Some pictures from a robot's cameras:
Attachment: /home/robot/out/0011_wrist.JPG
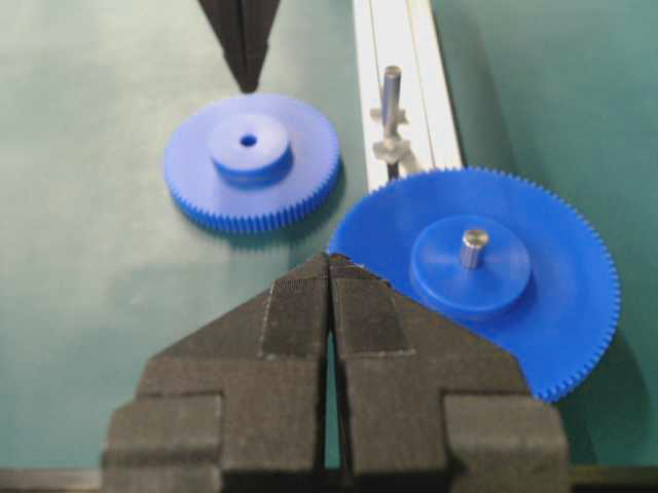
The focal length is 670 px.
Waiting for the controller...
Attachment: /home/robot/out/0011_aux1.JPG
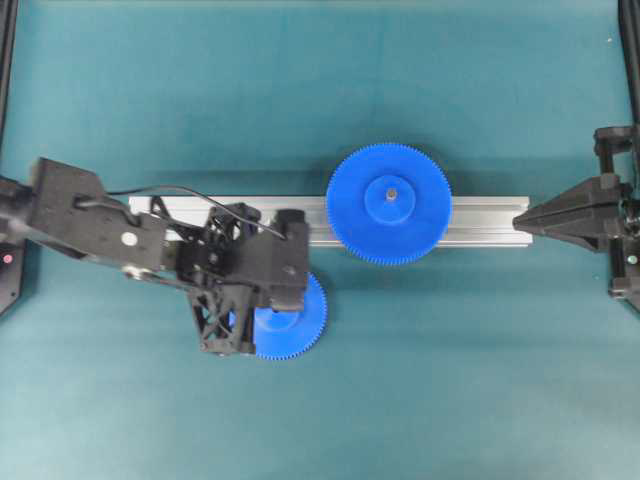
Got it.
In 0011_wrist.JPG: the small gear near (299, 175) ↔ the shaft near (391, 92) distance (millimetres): 81
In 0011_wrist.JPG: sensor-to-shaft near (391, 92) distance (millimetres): 441
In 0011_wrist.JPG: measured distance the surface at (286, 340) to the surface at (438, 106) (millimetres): 422
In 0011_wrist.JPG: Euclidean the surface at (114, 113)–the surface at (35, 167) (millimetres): 74
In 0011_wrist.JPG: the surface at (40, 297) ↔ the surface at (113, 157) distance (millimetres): 124
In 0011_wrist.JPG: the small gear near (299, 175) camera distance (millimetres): 444
